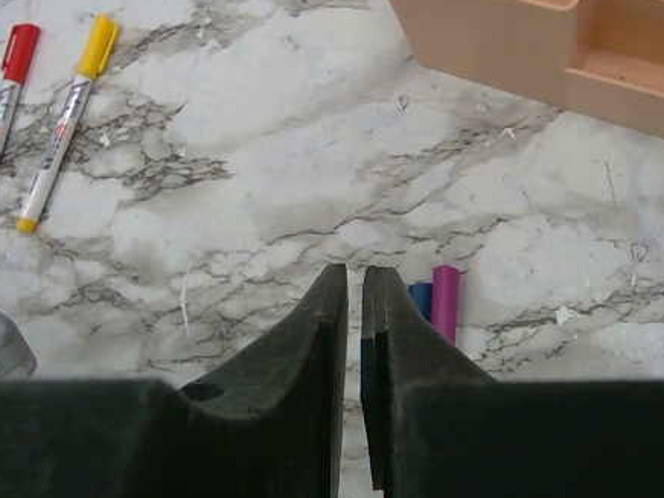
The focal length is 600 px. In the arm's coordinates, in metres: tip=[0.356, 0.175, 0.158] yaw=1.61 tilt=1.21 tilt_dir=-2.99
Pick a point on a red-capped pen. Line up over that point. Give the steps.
Red-capped pen: at (25, 34)
Where the gripper would land: (454, 332)
Offset right in the image ≈ -0.268 m
Offset up in the image ≈ 0.199 m
Image right, in the arm's axes = (cos(yaw), sin(yaw)) = (cos(1.61), sin(1.61)) = (-0.039, 0.999)
Image up, in the arm's axes = (-sin(yaw), cos(yaw)) = (-0.999, -0.039)
Move = offset right × image right + offset up × image up = -0.268 × (-0.039, 0.999) + 0.199 × (-0.999, -0.039) = (-0.188, -0.275) m
New position = tip + move = (0.356, 0.175) + (-0.188, -0.275) = (0.168, -0.100) m
Distance to move = √((-0.188)² + (-0.275)²) = 0.333 m
Lined up before moving (within 0.02 m)? 0.333 ≥ 0.02, so no
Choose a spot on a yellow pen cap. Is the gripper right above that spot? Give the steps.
Yellow pen cap: at (99, 47)
Where the gripper would land: (454, 332)
Offset right in the image ≈ -0.210 m
Offset up in the image ≈ 0.179 m
Image right, in the arm's axes = (cos(yaw), sin(yaw)) = (cos(1.61), sin(1.61)) = (-0.039, 0.999)
Image up, in the arm's axes = (-sin(yaw), cos(yaw)) = (-0.999, -0.039)
Move = offset right × image right + offset up × image up = -0.210 × (-0.039, 0.999) + 0.179 × (-0.999, -0.039) = (-0.171, -0.217) m
New position = tip + move = (0.356, 0.175) + (-0.171, -0.217) = (0.185, -0.042) m
Distance to move = √((-0.171)² + (-0.217)²) = 0.276 m
Lined up (within 0.02 m)? 0.276 ≥ 0.02, so no
